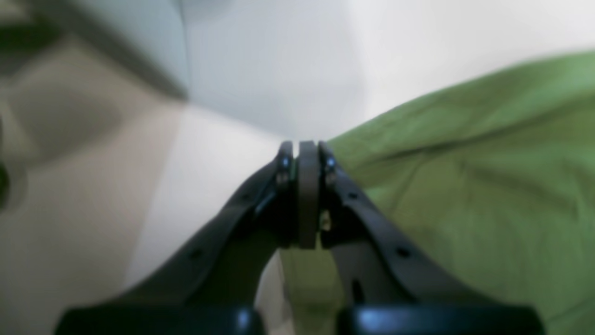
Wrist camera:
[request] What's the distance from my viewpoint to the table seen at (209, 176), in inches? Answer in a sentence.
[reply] The depth of the table seen at (209, 176) is 9.6in.
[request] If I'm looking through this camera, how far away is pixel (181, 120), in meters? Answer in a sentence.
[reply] Pixel (181, 120) has a depth from the camera of 0.255m.
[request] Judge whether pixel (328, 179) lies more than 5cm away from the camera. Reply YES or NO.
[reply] YES
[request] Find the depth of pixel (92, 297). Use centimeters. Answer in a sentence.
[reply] Pixel (92, 297) appears at a camera distance of 24.0cm.
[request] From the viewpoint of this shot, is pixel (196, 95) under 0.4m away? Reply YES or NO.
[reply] YES
